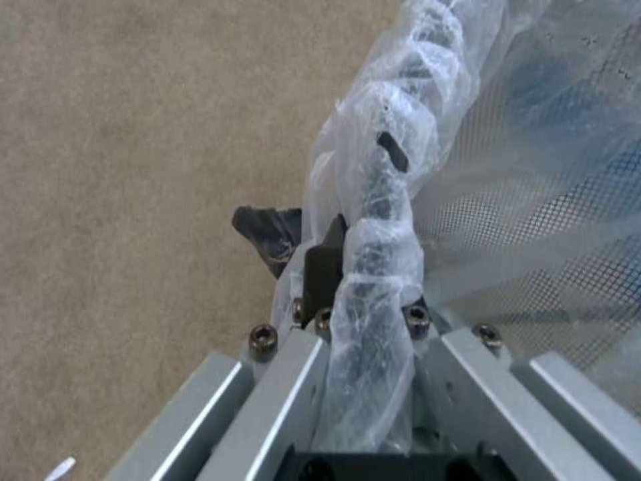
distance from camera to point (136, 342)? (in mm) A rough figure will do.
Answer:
~351 mm.
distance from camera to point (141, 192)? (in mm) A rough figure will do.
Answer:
~394 mm.
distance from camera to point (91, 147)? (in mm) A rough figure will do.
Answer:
~398 mm.
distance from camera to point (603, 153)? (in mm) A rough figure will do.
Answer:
~184 mm.
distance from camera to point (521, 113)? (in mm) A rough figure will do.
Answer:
~199 mm.
